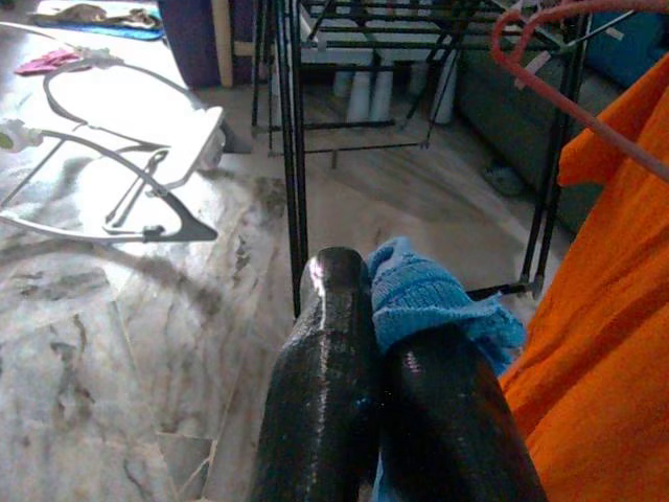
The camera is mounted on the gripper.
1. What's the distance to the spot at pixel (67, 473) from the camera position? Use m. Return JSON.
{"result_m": 0.650}
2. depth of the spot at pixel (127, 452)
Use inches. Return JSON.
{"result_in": 26.8}
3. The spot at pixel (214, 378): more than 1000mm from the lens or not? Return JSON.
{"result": false}
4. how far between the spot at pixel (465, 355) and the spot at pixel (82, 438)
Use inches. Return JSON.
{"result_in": 32.2}
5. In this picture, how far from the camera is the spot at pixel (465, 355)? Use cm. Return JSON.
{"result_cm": 6.1}
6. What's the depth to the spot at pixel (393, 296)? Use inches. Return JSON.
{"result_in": 2.7}
